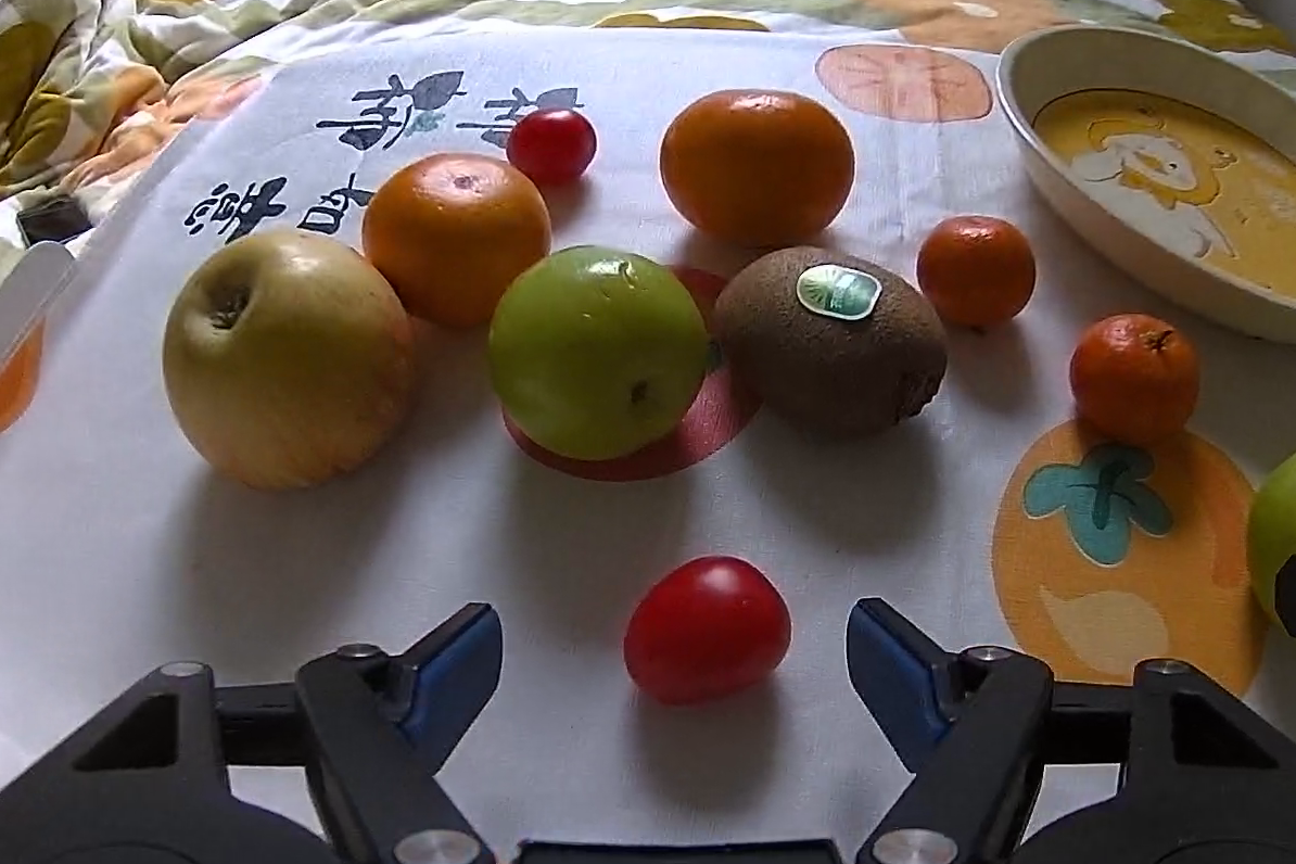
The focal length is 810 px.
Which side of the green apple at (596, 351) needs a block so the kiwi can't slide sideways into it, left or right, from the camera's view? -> Right.
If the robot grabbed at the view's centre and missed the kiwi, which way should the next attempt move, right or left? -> Right.
